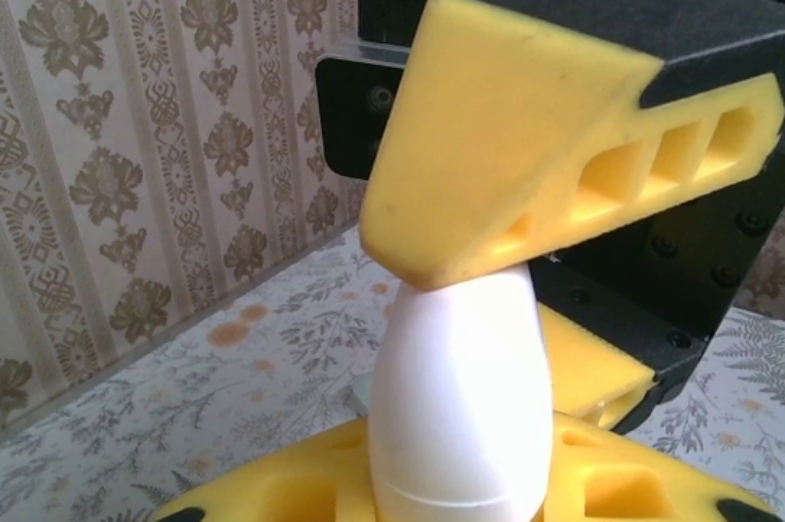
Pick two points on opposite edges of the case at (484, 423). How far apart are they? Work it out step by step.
Physical size ≈ 2.1 cm
Endpoints: (368, 423), (551, 423)
Size in pixels = 551 - 368 = 183 px
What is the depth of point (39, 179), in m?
0.459
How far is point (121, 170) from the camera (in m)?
0.519
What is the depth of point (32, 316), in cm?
48.1
